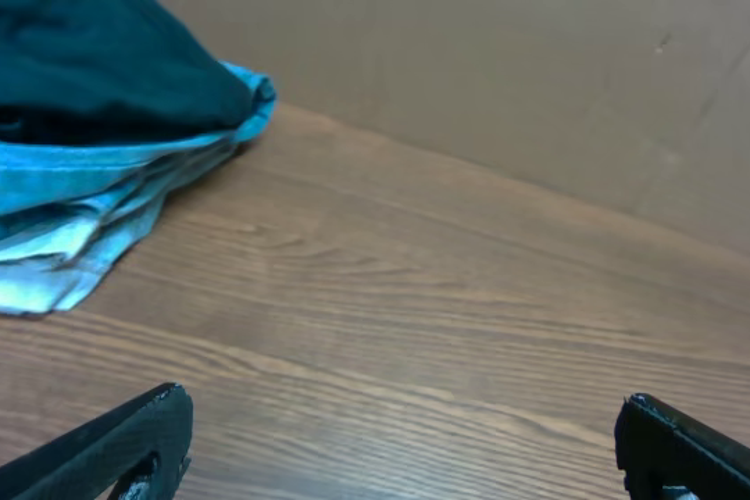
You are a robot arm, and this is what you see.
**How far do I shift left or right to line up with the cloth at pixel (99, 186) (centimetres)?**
17.4 cm left.

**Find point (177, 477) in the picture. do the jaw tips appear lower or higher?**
The jaw tips are higher in the picture.

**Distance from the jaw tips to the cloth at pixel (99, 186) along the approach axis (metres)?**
Around 0.170 m forward.

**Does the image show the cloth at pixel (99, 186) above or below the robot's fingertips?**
In the image, the cloth at pixel (99, 186) is above the robot's fingertips.

